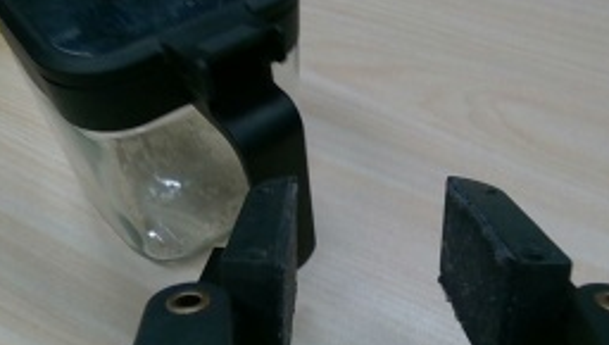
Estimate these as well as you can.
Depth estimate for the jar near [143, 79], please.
12.5 centimetres

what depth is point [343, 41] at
27.4 centimetres

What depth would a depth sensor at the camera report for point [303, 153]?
13.0 centimetres

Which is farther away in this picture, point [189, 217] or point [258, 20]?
point [189, 217]

